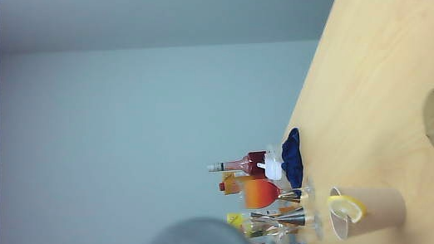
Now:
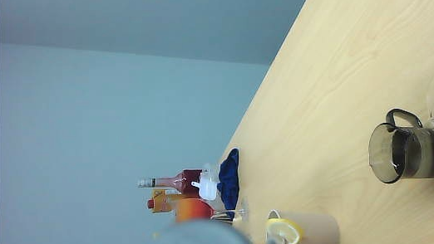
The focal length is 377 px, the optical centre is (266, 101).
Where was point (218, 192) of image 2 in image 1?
[283, 172]
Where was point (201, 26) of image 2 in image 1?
[251, 10]
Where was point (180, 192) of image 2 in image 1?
[248, 173]
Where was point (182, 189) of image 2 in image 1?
[249, 171]
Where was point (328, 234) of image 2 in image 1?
[393, 208]
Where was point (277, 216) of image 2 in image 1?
[337, 193]
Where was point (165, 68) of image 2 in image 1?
[221, 56]
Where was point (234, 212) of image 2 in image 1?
[300, 190]
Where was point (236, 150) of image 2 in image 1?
[296, 130]
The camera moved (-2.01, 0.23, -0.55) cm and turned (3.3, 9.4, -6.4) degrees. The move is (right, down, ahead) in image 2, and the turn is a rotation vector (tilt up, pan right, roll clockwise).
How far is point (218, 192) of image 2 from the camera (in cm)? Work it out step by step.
Match in image 1: (283, 172)
Lens distortion: small
With the camera's turn undone = (283, 172) rotated by (-3.3, -9.4, 6.4) degrees = (211, 193)
Disparity in x = 211 - 218 = -7 px, too small to triangulate
Estimated depth ≈ 123.1 cm
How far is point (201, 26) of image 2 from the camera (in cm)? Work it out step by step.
Match in image 1: (251, 10)
Lens distortion: small
With the camera's turn undone = (251, 10) rotated by (-3.3, -9.4, 6.4) degrees = (198, 27)
Disparity in x = 198 - 201 = -3 px, too small to triangulate
Estimated depth ≈ 250.9 cm
